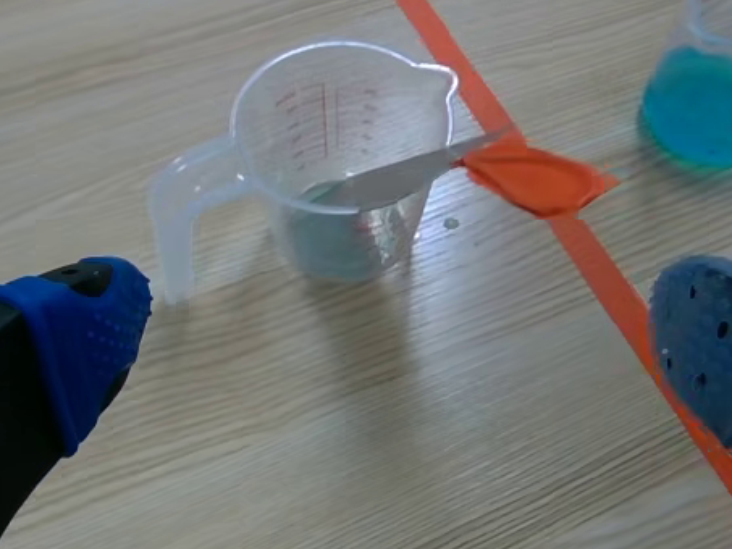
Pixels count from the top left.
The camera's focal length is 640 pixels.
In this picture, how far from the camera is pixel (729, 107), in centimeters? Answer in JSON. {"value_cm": 32.1}
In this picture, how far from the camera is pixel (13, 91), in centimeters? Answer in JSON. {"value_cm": 37.7}
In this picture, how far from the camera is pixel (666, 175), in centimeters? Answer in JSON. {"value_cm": 36.4}
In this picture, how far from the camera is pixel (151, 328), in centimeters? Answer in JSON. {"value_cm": 31.1}
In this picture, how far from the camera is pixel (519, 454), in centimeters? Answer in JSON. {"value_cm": 29.0}
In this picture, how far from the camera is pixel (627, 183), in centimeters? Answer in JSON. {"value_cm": 36.0}
